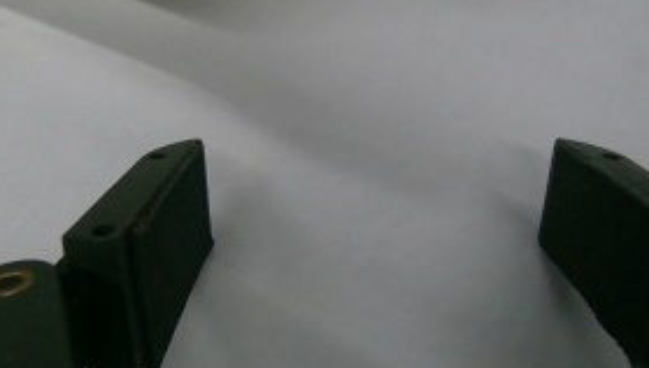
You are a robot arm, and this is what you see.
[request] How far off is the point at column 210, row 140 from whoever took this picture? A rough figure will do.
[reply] Roughly 119 mm.
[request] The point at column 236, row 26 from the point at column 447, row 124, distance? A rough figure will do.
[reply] Roughly 61 mm.
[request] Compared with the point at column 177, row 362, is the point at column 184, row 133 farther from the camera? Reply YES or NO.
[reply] YES.
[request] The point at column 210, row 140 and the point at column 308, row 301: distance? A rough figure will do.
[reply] Roughly 44 mm.
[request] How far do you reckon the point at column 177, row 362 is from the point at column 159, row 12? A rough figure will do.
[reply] Roughly 89 mm.
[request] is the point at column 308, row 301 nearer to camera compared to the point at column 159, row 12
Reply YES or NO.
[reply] YES.
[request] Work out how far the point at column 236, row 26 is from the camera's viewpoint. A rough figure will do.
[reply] Roughly 132 mm.
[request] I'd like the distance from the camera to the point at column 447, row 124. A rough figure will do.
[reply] Roughly 119 mm.
